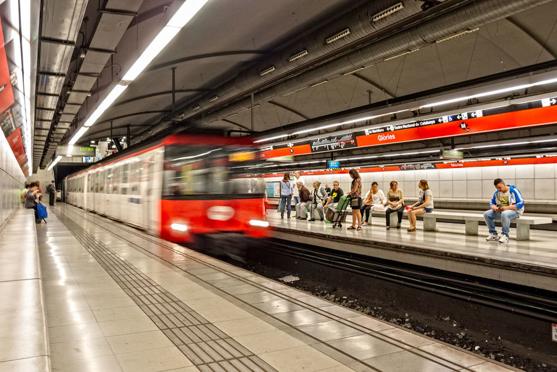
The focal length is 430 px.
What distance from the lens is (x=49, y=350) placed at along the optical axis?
11.3ft

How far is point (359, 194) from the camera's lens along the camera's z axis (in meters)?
11.5

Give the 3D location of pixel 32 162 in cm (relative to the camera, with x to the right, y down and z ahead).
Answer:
(-2331, -222, 4025)

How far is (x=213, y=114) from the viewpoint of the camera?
61.5 ft

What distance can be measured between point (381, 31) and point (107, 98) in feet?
22.1

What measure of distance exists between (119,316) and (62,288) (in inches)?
64.2

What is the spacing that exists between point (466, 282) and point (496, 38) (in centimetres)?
865

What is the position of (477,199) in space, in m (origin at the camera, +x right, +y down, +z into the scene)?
(10.63, 0.70, 22.67)

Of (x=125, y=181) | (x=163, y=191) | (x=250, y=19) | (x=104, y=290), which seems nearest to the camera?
(x=104, y=290)

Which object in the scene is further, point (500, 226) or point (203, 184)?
point (500, 226)

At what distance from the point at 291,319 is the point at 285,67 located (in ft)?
26.7

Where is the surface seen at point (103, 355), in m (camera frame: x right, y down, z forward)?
(-1.41, 1.36, 3.43)

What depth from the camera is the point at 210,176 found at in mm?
9250

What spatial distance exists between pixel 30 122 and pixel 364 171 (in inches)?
796

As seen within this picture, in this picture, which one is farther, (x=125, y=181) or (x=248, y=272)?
(x=125, y=181)

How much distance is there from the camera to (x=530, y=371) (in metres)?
5.29

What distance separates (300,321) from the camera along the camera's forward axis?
177 inches

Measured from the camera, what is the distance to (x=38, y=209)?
48.9ft

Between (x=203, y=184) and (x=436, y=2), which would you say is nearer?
(x=436, y=2)

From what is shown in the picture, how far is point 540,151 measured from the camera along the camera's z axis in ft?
58.2

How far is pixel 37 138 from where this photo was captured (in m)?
23.2

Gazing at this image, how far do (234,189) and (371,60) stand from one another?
4385 mm

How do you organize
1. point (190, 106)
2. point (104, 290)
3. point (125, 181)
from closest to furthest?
point (104, 290), point (125, 181), point (190, 106)
